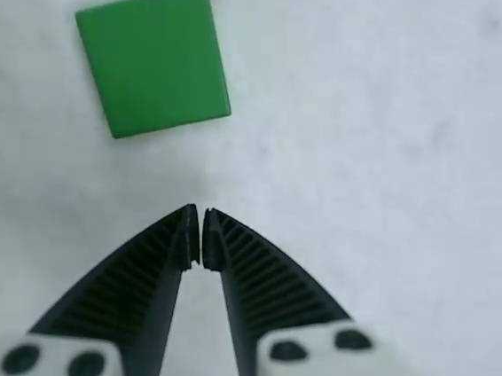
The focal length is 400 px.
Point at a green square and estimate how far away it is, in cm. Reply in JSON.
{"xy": [154, 59], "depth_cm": 10.8}
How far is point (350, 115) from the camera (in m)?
0.124
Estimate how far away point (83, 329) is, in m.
0.081
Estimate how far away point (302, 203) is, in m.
0.133
